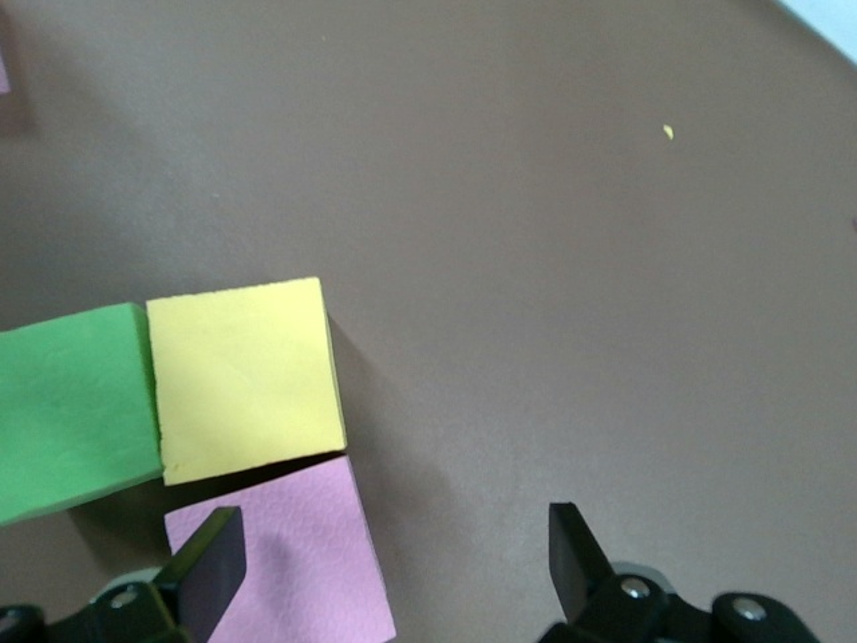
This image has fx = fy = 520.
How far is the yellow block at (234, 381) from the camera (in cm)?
17.3
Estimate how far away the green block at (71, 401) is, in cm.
17.4
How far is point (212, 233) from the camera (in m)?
0.246
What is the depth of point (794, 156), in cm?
30.7
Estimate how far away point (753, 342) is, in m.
0.276
